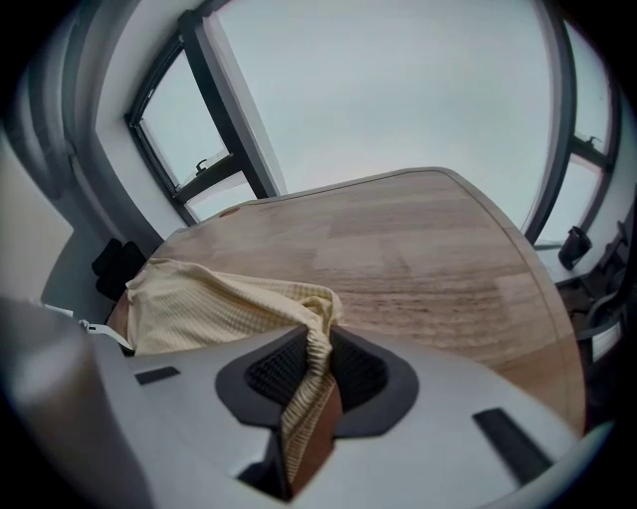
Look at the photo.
(1) Is the surface at (370, 162) nearer than 0.32 m to the camera or not? Yes or no?
Solution: no
(2) Farther one, the surface at (427, 305) or the surface at (245, 243)?
Solution: the surface at (245, 243)
(3) Say the depth of the surface at (246, 137). Measure in metres.
Solution: 0.563 m
(4) How long would a straight line from the surface at (308, 230) to the surface at (245, 243) be (metres)?
Solution: 0.136 m
(5) Can you tell how far the surface at (333, 253) is from the camera (metres)?
Solution: 0.187 m
(6) Could you work out the distance between the surface at (333, 253) and the surface at (370, 162) (metres)?
Solution: 0.610 m
